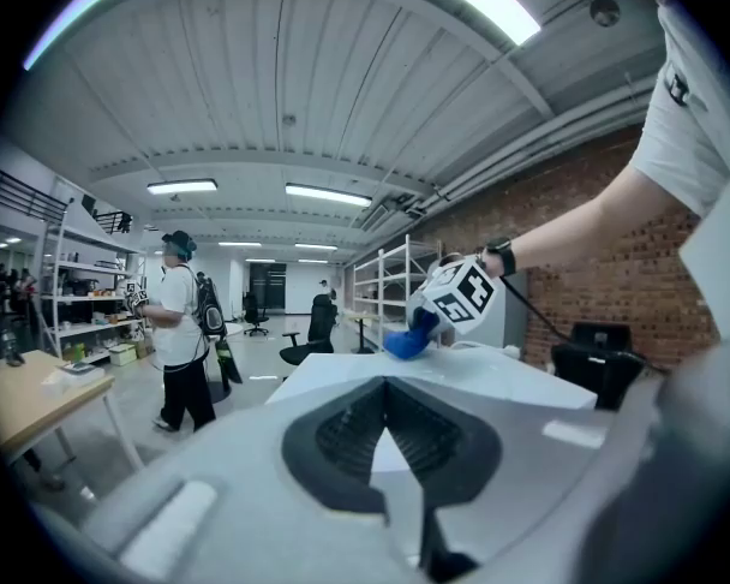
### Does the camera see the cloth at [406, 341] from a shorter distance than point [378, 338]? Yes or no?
yes

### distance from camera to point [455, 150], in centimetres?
approx. 158.9 centimetres

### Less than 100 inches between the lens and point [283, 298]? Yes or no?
no

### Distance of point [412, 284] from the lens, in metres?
approx. 3.297 metres

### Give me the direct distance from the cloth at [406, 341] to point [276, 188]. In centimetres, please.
approx. 318.3 centimetres

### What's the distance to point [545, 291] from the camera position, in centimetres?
approx. 119.4 centimetres

